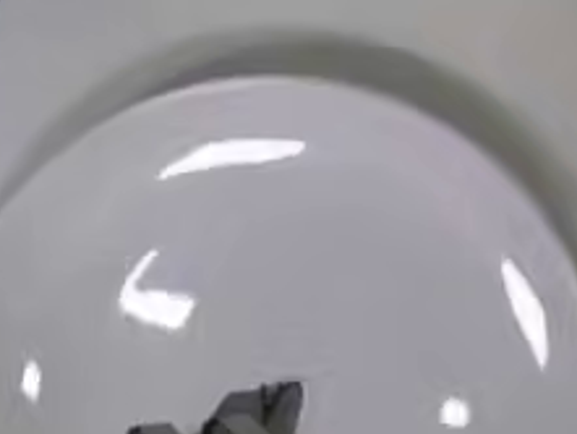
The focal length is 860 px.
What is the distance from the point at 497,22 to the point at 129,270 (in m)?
0.217

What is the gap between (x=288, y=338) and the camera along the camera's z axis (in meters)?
0.431

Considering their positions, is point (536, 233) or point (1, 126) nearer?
point (536, 233)

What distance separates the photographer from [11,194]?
441mm

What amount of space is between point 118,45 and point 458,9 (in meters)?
0.166

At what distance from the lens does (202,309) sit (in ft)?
1.418

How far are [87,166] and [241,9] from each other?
0.104 meters

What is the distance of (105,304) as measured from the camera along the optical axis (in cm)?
43.4

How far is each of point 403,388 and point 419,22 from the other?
0.182 metres

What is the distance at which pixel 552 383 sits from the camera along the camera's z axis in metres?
0.411

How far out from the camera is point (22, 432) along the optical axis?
0.440 meters

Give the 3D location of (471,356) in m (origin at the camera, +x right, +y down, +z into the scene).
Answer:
(0.092, 0.070, 0.421)

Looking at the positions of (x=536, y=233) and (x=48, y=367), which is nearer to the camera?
(x=536, y=233)

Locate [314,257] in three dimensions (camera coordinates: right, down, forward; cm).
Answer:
(1.4, 2.0, 42.4)

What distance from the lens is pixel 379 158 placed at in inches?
16.00

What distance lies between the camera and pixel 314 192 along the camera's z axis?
41.8 centimetres

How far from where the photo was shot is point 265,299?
0.429 meters

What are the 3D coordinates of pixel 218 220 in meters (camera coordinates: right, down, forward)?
(-0.032, 0.002, 0.425)

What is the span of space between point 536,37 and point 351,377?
193 millimetres

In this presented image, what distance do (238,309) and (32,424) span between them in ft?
0.372
